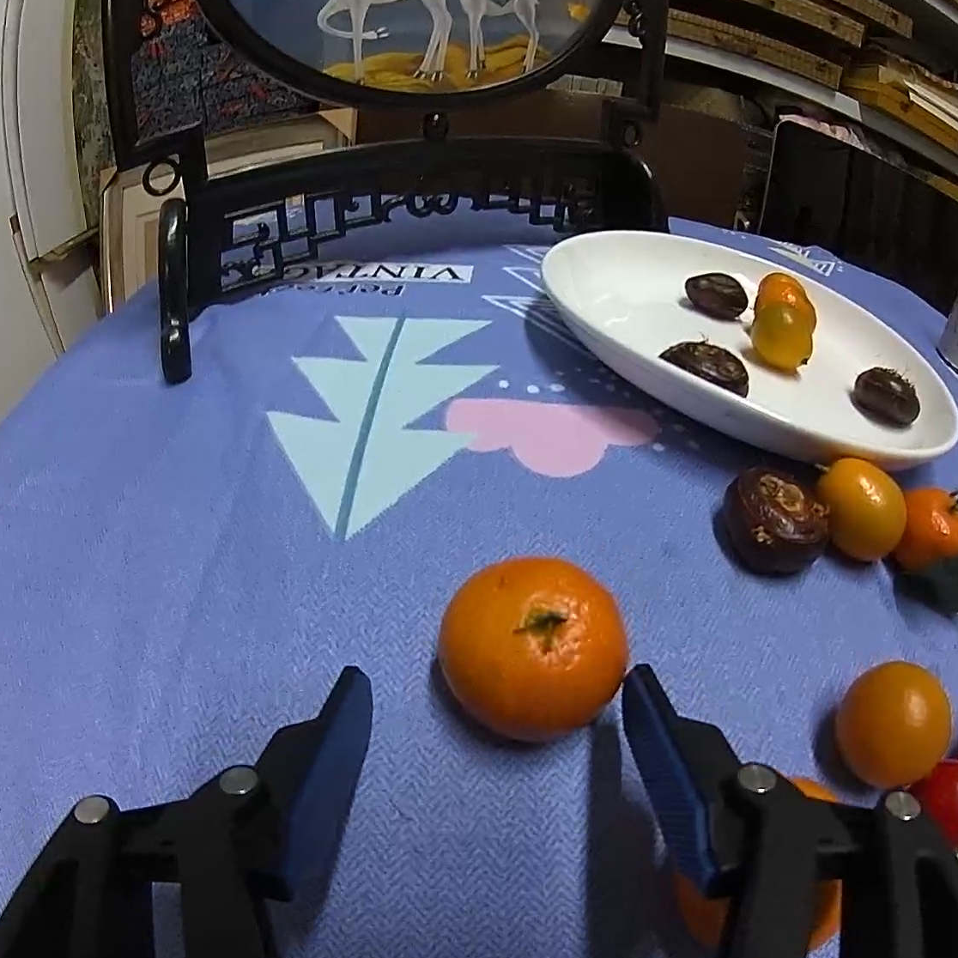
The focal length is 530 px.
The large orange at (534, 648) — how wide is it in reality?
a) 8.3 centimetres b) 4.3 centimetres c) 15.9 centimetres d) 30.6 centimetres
b
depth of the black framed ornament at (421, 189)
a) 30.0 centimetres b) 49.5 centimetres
a
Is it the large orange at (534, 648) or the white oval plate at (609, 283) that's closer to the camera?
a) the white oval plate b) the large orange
b
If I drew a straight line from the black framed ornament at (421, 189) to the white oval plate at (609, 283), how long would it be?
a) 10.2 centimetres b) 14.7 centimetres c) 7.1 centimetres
b
